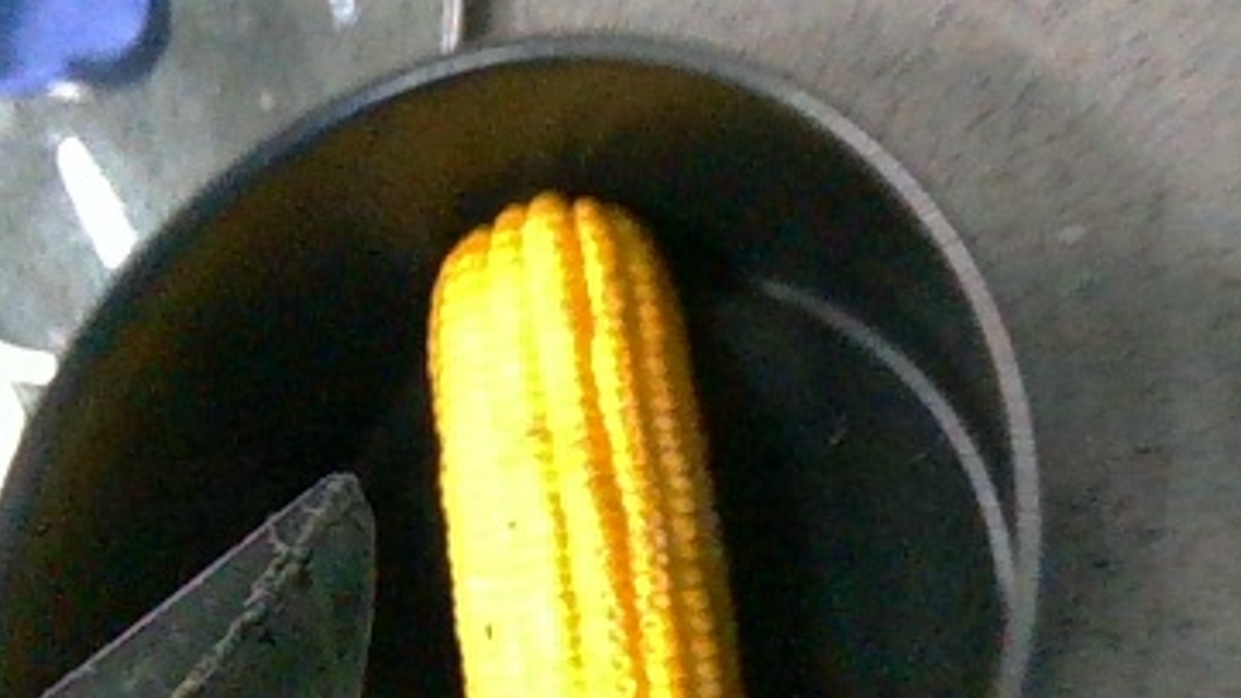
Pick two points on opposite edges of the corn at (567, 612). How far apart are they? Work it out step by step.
Actual size ≈ 4.9 cm
Opposite edges: (454, 627), (730, 591)
Size in the image = √((730 − 454)² + (627 − 591)²) = 278 px
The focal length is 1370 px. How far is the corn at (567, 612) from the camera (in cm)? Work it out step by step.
Depth = focal length × actual size ÷ size in the image = 1370 × 4.9 ÷ 278 = 24.1 cm
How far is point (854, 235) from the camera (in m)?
0.26
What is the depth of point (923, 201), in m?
0.21
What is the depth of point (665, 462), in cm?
25.6
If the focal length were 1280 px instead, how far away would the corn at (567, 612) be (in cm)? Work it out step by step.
Depth = focal length × actual size ÷ size in the image = 1280 × 4.9 ÷ 278 = 22.6 cm
